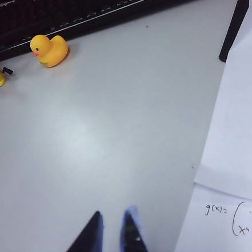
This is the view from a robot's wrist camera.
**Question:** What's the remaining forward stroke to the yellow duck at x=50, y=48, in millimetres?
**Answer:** 291 mm

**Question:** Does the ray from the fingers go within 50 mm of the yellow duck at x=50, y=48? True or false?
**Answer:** false

